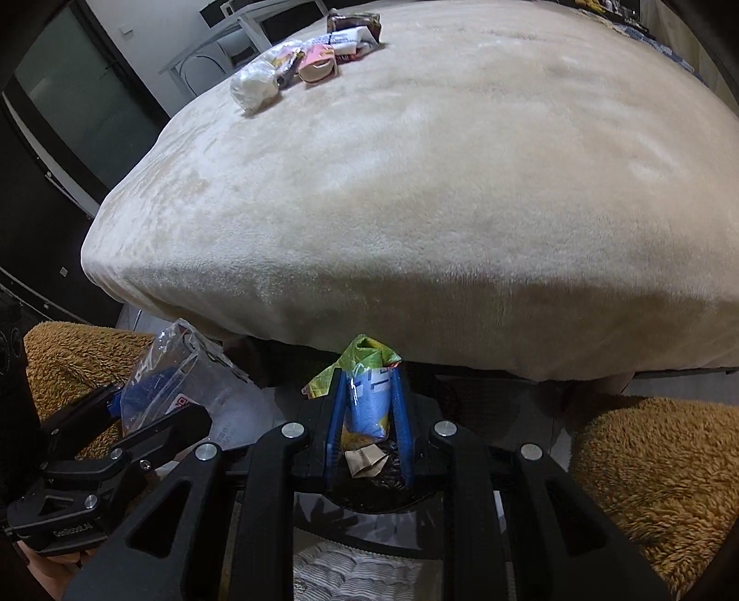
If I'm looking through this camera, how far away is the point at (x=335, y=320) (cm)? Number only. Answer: 17.5
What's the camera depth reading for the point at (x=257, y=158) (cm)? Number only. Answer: 16.4
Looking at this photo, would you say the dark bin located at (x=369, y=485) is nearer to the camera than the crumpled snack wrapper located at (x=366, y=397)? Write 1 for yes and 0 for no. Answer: 0
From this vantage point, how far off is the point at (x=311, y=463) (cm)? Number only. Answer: 6.7
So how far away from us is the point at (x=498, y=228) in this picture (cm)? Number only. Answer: 10.4
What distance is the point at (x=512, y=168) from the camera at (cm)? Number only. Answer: 10.4
